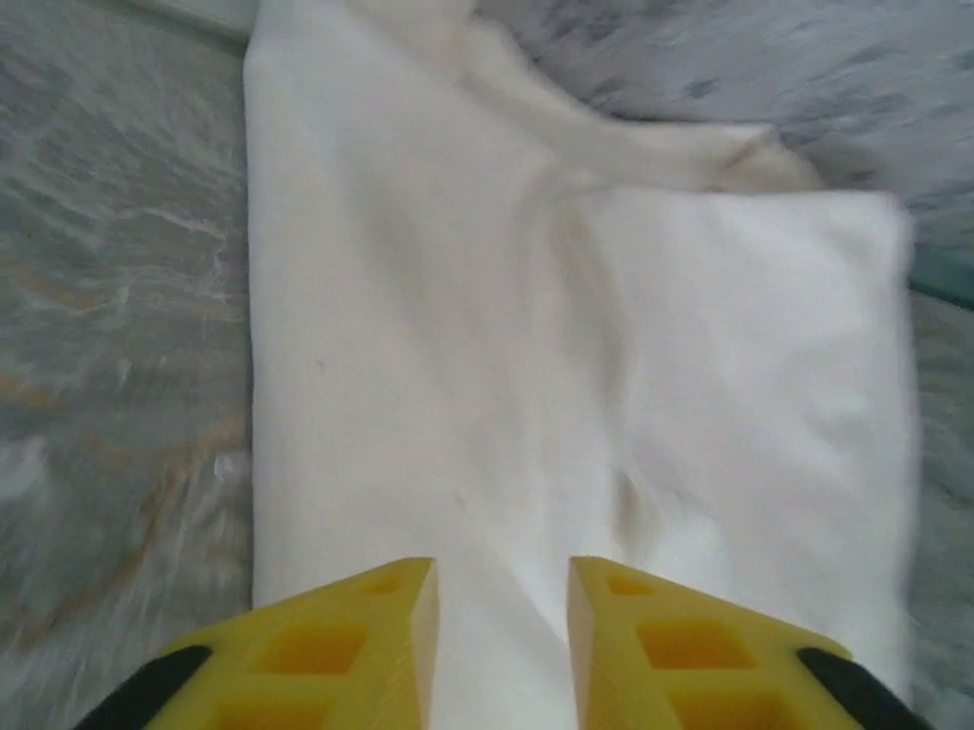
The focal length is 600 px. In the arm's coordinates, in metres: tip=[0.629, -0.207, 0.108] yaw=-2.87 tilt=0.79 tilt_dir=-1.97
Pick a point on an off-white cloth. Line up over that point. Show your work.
Off-white cloth: at (556, 333)
Spot straight below the gripper: (346, 534)
Offset right in the picture ≈ 0.068 m
Offset up in the picture ≈ 0.061 m
Picture right, in the arm's axes = (cos(yaw), sin(yaw)) = (cos(-2.87), sin(-2.87)) = (-0.963, -0.268)
Picture up, in the arm's axes = (-sin(yaw), cos(yaw)) = (0.268, -0.963)
Move = offset right · picture right + offset up · picture up = 0.068 · (-0.963, -0.268) + 0.061 · (0.268, -0.963) = (-0.049, -0.077) m
Goal = tip + move = (0.629, -0.207) + (-0.049, -0.077) = (0.580, -0.284) m
Distance to move = √((-0.049)² + (-0.077)²) = 0.091 m
Lined up already (within 0.02 m)? 0.091 ≥ 0.02, so no
